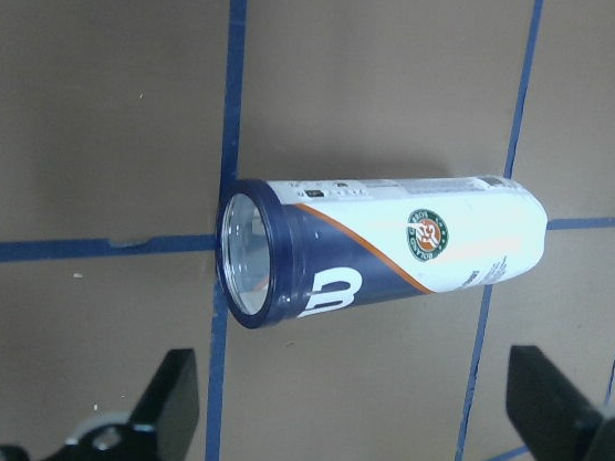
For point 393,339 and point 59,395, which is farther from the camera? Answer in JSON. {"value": "point 393,339"}
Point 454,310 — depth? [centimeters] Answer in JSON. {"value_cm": 42.4}
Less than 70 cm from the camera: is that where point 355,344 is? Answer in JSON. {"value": true}
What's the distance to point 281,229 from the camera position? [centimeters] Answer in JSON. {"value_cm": 24.3}
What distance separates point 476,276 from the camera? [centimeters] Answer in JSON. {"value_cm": 32.1}
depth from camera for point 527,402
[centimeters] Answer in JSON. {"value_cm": 13.0}
